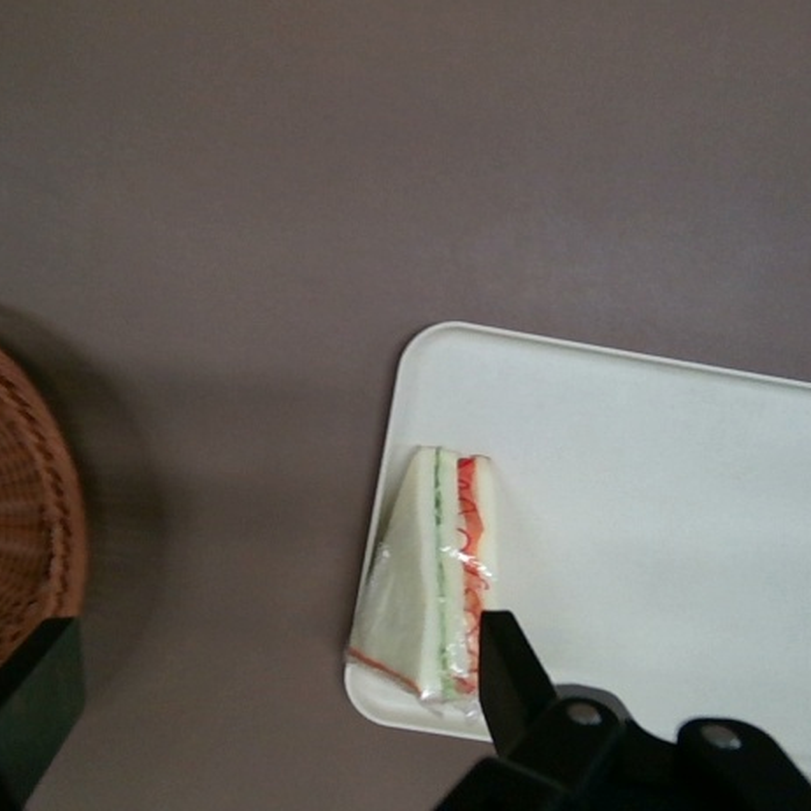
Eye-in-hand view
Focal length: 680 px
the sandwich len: 0.143 m
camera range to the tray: 0.435 m
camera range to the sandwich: 0.369 m
